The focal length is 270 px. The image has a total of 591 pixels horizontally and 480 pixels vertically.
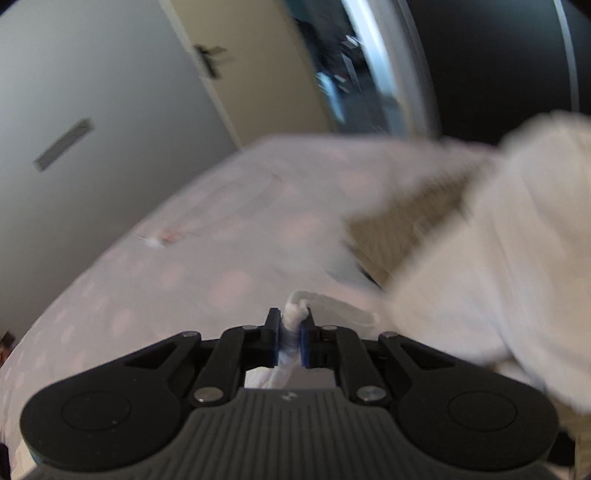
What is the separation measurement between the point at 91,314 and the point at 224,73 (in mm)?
1524

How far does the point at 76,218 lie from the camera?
1.301 m

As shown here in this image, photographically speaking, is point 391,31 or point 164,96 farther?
point 164,96

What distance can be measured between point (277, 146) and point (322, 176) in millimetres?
386

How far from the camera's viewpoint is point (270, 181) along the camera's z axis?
0.695m

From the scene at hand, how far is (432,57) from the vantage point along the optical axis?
1.027 metres

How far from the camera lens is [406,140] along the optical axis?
598 mm

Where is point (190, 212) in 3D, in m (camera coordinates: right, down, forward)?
(-0.289, -0.104, 0.754)

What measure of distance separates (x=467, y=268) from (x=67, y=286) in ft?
6.525

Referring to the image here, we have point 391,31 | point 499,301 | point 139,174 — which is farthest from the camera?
point 139,174

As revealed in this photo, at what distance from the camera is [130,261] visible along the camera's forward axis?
2.251ft

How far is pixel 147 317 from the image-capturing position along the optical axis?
0.456 metres

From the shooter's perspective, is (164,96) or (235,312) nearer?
(235,312)

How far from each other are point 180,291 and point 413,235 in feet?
1.309

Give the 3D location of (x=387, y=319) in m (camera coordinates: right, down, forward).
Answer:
(0.105, 0.078, 0.286)

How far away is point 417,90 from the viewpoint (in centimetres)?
122.2

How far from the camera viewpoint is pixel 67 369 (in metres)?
0.423

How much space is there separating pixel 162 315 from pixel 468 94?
5.075 ft

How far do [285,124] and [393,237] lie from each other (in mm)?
1699

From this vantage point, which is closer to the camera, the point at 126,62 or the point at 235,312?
the point at 235,312

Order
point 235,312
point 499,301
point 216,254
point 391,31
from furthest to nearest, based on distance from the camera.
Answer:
1. point 391,31
2. point 216,254
3. point 235,312
4. point 499,301

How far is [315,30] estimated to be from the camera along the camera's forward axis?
113.14 inches

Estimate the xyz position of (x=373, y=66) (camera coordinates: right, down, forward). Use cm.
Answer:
(82.8, -184.5, 227.0)
